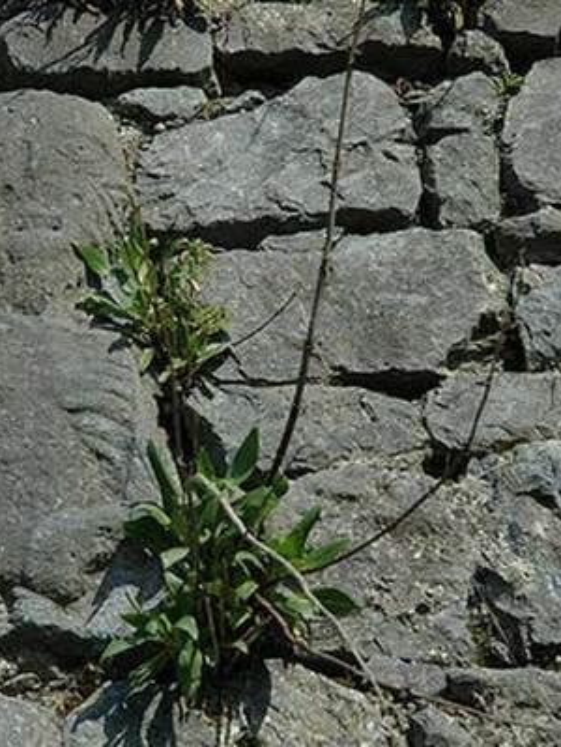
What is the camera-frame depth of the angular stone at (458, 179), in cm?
421.5
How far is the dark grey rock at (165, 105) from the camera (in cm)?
435.9
